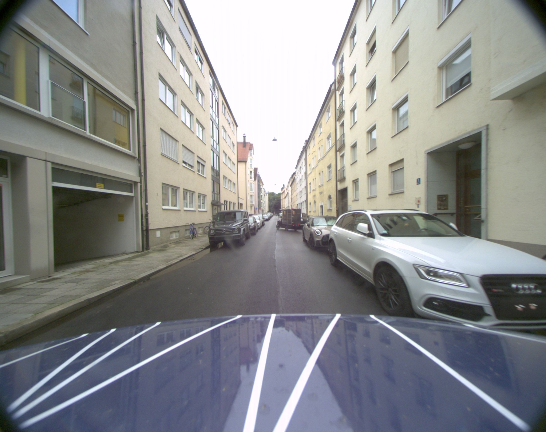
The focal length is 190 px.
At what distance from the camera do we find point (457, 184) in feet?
23.2

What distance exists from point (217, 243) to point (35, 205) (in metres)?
5.94

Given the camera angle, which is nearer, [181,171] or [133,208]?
[133,208]

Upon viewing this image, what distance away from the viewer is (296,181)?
55684 millimetres

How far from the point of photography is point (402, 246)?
3.16 metres

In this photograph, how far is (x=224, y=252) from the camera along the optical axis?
8.97 m

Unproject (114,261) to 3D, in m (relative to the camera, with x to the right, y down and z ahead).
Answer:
(-5.87, 1.59, 7.04)

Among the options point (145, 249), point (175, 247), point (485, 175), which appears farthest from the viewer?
point (175, 247)

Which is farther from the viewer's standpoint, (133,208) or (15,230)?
(133,208)

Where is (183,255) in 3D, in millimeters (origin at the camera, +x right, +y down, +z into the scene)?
(-3945, 1644, 8367)

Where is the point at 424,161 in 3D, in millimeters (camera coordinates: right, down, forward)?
(5871, -2224, 7489)

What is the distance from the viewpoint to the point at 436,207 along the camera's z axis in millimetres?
7238

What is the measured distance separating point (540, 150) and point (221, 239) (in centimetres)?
1022

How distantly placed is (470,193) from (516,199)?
2315 millimetres

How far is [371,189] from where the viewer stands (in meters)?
12.1

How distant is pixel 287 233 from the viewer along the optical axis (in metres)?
15.9

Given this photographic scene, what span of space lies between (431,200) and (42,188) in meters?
11.9

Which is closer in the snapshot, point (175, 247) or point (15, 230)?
point (15, 230)

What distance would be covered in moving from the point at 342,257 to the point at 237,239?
5956 millimetres

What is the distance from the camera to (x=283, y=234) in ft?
49.3

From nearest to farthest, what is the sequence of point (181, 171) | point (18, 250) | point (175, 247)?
point (18, 250)
point (175, 247)
point (181, 171)

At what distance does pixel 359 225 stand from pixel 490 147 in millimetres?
4460

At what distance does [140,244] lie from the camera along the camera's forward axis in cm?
786
